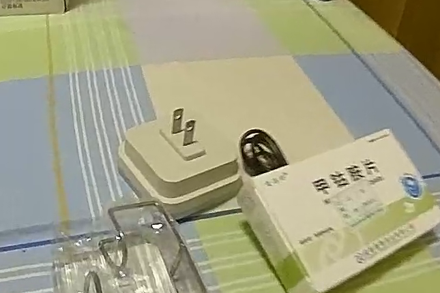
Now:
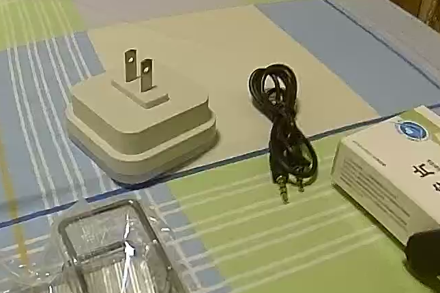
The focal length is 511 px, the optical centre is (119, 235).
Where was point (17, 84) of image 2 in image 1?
[76, 112]
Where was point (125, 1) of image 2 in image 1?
[178, 38]
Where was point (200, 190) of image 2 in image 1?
[220, 232]
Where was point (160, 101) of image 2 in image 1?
[198, 155]
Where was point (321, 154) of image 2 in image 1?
hidden
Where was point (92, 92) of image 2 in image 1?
[142, 138]
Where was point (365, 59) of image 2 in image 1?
[383, 122]
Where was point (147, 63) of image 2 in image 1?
[191, 123]
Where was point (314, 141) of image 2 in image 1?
hidden
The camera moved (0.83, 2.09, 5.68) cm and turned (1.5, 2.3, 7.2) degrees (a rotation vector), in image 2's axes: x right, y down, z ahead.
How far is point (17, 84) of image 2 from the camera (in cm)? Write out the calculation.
Match in image 1: (76, 112)
Lens distortion: too large to triangulate
Depth by eye ≈ 31.4 cm
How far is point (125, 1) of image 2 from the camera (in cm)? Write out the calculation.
Match in image 1: (178, 38)
Lens distortion: too large to triangulate
Depth by eye ≈ 39.9 cm
